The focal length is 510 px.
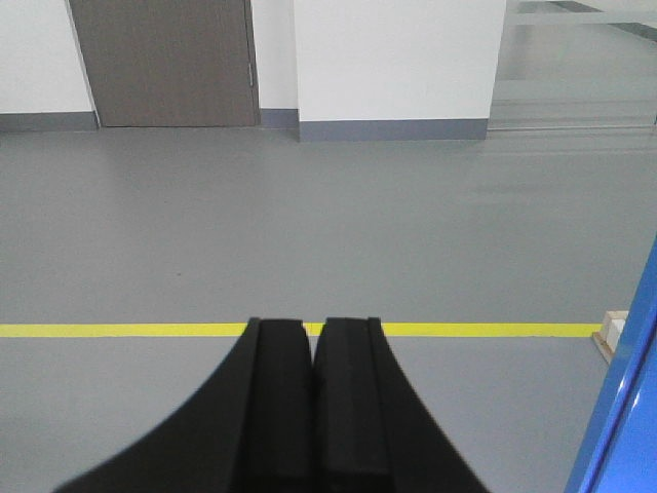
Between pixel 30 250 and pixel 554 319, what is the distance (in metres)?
1.748

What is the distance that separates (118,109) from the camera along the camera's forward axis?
9.442 feet

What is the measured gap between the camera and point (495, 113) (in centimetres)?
262.9

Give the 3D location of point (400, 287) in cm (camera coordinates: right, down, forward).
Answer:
(26.3, 20.0, 157.0)

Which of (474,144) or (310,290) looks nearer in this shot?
(310,290)

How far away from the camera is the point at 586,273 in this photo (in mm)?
1596

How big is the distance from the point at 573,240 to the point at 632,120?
1.290 m

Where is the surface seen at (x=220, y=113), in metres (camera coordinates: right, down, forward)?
(-0.534, -0.611, 2.848)

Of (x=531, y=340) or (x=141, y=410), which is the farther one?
(x=531, y=340)

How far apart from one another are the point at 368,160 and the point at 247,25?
3.125 feet

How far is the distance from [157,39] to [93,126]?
25.54 inches

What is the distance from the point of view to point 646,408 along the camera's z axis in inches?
20.95

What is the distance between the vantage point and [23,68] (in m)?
2.785

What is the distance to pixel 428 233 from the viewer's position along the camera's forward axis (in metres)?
1.830

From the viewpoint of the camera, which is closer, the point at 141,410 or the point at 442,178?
the point at 141,410

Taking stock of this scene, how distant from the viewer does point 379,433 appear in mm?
84

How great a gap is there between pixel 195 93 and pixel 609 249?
83.94 inches

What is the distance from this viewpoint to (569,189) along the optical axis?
2.083 m

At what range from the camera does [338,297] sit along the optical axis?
1536 mm

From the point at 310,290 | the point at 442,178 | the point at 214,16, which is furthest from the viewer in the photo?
the point at 214,16

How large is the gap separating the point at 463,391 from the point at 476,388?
0.034 metres

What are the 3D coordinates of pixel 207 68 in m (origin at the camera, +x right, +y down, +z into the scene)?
(-0.578, -0.828, 2.734)

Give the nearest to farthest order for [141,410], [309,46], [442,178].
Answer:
[141,410] → [442,178] → [309,46]
